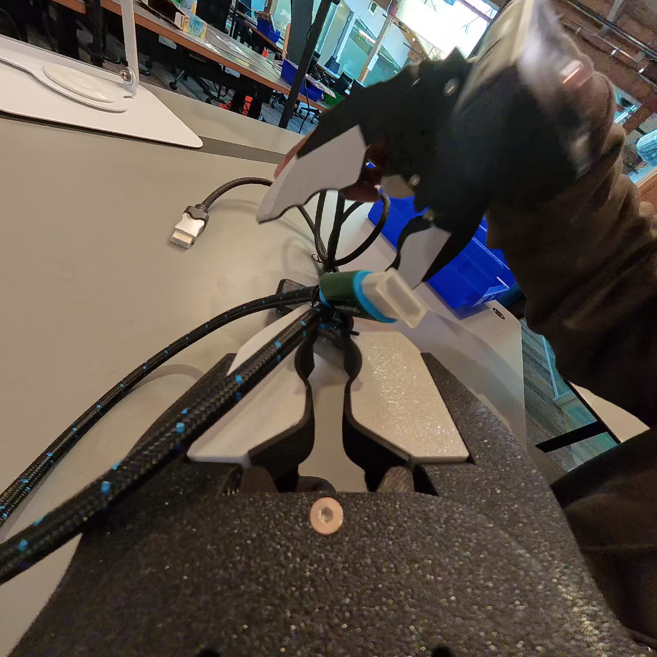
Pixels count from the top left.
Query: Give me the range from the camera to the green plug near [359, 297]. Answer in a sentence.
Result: It's about 8.5cm away.
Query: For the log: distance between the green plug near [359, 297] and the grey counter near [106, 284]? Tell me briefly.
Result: Estimated: 19.0cm.
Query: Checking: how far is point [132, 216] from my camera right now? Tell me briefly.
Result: Around 23.9cm.
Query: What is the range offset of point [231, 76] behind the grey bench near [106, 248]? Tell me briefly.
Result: 146.9cm.
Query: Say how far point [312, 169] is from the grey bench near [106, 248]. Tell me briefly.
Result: Approximately 16.3cm.
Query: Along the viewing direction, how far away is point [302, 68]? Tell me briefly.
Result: Maybe 67.1cm.
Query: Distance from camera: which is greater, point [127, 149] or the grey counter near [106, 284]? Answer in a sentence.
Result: Point [127, 149] is the farther one.
